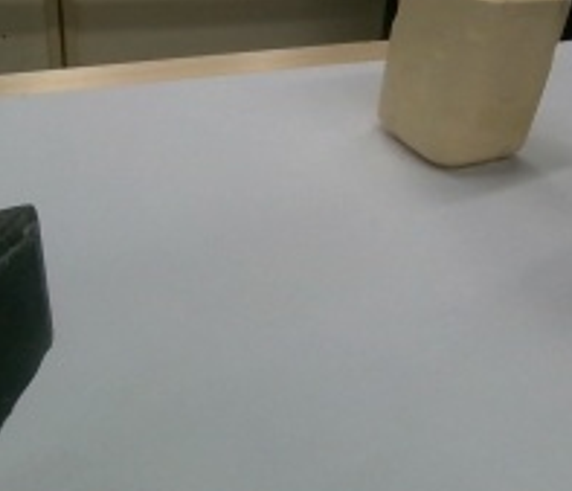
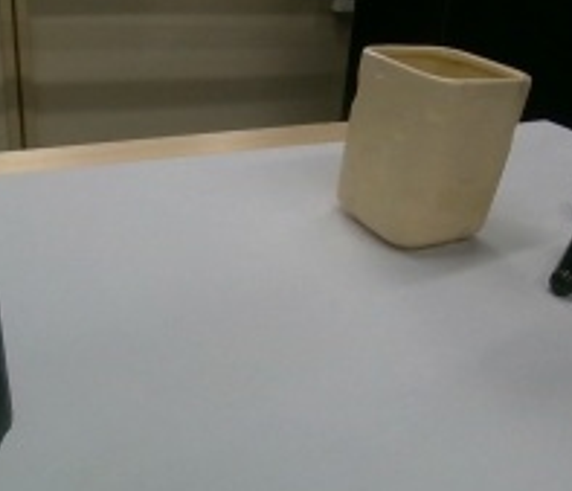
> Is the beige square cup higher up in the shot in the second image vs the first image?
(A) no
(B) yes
A
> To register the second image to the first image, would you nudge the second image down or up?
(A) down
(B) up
B
